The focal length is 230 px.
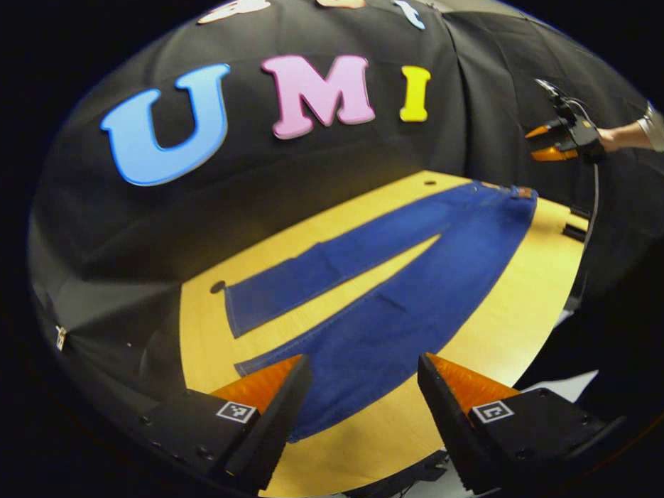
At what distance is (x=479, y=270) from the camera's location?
1.266 feet

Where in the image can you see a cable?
[596, 188]

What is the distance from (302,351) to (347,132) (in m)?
0.69

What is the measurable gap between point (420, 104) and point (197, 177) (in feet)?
2.85

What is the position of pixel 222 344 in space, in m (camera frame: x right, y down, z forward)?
(-0.230, 0.212, 0.389)

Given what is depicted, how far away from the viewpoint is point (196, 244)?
0.60 meters

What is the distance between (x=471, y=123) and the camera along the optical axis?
82.5 centimetres

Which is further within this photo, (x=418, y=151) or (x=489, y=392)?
(x=418, y=151)

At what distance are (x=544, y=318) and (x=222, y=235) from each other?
2.646ft

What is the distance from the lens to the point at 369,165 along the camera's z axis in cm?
78.7

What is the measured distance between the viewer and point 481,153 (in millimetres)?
892

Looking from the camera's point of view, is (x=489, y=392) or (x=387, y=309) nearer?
(x=489, y=392)

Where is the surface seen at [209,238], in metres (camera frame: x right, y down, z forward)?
(-0.370, -0.038, 0.621)

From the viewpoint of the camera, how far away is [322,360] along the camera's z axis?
31.5cm

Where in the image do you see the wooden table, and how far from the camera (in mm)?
[522,300], 286 mm

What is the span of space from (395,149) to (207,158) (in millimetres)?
680

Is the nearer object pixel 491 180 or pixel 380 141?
pixel 380 141

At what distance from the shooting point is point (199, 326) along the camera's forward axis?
454 mm

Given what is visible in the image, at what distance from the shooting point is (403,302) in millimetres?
379
